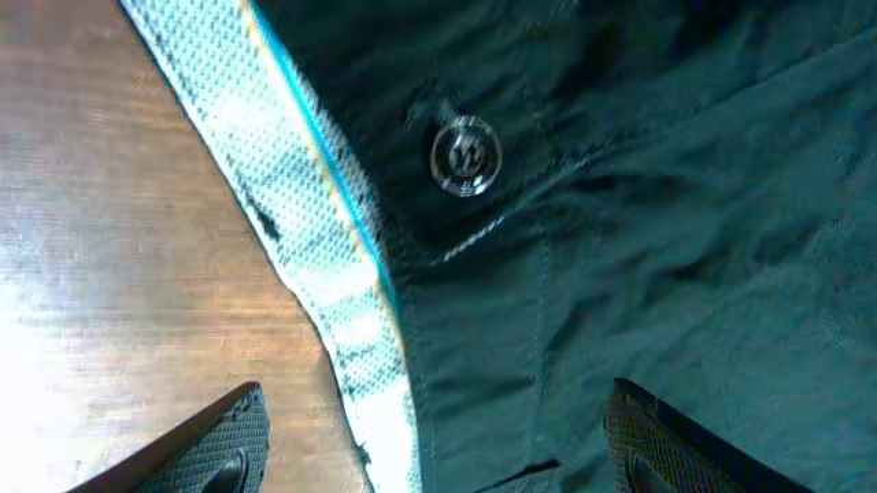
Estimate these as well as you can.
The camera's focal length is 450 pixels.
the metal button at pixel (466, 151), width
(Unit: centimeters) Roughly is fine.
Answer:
Something like 2 cm.
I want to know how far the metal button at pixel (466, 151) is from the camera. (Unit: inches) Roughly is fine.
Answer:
Its depth is about 4 in.
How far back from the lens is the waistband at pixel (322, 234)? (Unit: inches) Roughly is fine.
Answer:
Its depth is about 4 in.
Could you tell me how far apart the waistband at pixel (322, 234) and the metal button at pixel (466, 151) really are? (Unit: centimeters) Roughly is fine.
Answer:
The distance is about 4 cm.
